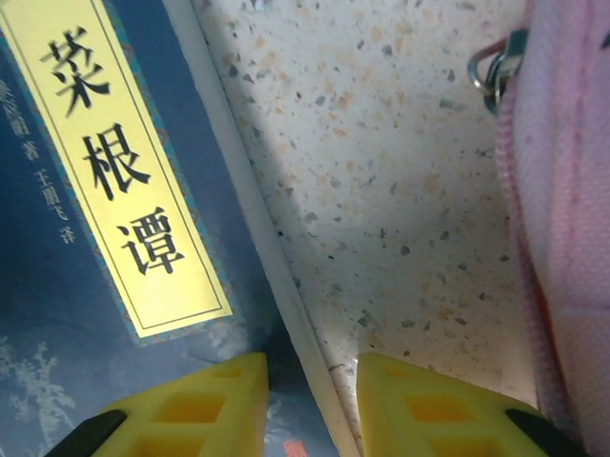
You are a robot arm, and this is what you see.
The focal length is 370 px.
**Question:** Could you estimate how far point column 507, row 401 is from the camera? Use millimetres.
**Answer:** 65mm

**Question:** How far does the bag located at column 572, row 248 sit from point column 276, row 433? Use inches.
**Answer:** 3.4in

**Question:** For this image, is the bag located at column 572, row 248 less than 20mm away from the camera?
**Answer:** no

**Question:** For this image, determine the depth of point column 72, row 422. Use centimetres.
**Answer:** 11.6cm

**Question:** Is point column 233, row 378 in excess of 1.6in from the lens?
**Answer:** yes

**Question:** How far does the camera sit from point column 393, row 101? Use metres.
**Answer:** 0.082m

